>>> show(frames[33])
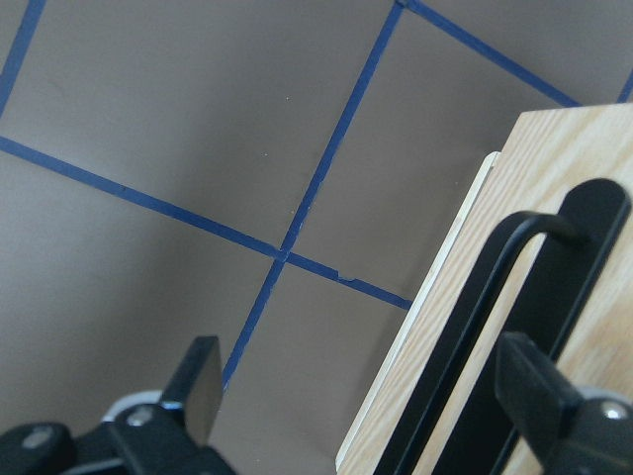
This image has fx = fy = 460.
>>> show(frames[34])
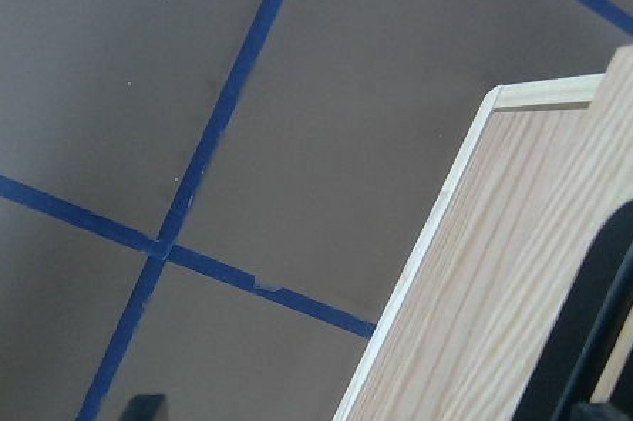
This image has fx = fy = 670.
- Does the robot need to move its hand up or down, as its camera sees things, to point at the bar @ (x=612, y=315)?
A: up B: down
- A: up
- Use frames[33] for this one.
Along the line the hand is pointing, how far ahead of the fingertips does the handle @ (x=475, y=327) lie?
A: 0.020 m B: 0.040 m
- A: 0.020 m
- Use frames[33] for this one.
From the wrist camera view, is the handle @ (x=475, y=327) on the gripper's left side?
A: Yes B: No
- B: No
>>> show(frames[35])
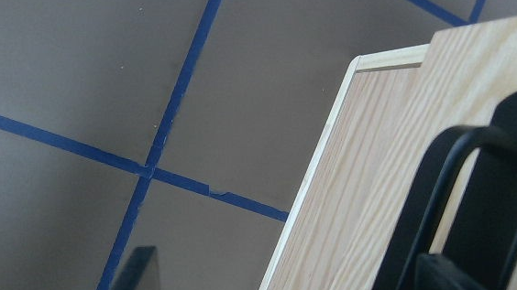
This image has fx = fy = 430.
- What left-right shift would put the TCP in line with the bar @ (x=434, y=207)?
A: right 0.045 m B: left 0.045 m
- A: right 0.045 m
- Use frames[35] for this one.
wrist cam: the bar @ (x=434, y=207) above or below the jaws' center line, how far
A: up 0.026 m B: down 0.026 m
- A: up 0.026 m
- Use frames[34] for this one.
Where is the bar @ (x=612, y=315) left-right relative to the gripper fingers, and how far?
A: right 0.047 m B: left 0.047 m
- A: right 0.047 m
